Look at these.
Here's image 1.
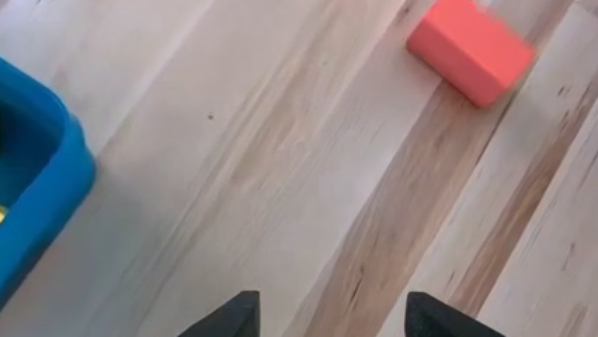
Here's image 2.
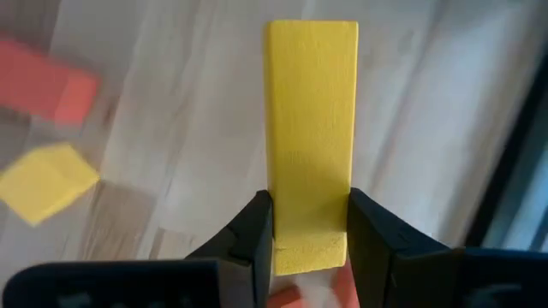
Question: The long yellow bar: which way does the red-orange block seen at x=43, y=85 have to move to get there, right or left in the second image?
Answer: Right.

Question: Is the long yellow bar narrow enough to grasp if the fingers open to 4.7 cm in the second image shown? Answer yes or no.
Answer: Yes.

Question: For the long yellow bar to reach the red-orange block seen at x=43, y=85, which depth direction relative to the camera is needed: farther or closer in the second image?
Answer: Farther.

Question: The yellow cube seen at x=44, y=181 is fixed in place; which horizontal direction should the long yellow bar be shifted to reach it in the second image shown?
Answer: Left.

